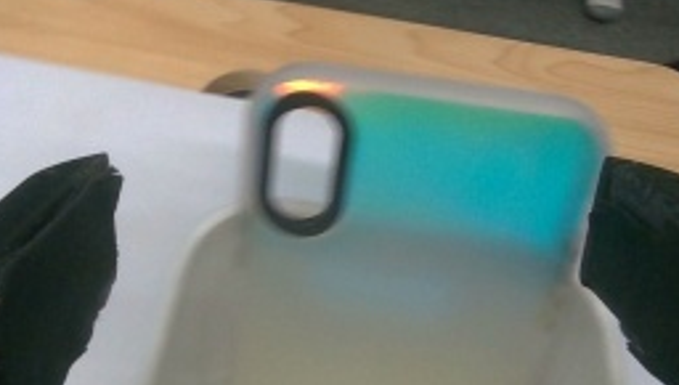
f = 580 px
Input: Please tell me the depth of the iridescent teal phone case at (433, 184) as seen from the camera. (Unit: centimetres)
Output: About 11.9 cm from the camera.
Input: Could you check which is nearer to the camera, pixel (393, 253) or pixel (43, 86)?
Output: Pixel (393, 253) is closer to the camera.
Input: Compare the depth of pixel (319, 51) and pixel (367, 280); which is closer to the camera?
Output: The closer one is pixel (367, 280).
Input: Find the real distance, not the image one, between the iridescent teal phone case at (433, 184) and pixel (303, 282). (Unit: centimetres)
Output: Around 3.7 cm.
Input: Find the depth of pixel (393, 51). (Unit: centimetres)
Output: About 32.7 cm.
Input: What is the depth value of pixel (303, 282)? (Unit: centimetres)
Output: Depth: 13.1 cm.
